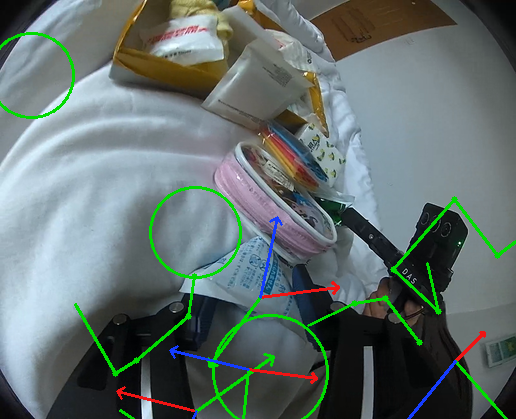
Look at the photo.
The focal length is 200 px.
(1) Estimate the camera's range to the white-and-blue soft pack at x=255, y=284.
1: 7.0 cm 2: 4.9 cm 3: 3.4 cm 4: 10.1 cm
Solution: 4: 10.1 cm
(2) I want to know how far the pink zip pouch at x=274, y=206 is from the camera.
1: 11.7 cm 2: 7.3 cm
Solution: 1: 11.7 cm
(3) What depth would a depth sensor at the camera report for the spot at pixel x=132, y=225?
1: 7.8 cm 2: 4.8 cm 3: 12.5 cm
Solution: 1: 7.8 cm
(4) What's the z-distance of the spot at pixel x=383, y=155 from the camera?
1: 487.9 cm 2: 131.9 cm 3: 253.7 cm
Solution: 2: 131.9 cm
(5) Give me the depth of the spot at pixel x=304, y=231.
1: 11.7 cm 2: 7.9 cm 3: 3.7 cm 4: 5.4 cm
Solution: 1: 11.7 cm
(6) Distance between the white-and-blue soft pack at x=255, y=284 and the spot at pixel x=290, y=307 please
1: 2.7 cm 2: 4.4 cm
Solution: 1: 2.7 cm
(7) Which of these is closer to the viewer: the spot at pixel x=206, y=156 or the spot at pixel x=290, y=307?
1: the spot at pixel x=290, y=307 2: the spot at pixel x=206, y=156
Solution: 1: the spot at pixel x=290, y=307
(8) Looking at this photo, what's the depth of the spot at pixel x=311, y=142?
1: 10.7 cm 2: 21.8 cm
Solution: 2: 21.8 cm
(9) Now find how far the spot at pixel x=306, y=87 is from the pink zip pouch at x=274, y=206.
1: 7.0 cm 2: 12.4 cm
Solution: 2: 12.4 cm
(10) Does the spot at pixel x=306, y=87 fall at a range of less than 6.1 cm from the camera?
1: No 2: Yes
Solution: 1: No
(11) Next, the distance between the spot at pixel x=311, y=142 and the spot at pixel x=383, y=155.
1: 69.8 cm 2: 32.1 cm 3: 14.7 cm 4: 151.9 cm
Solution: 4: 151.9 cm
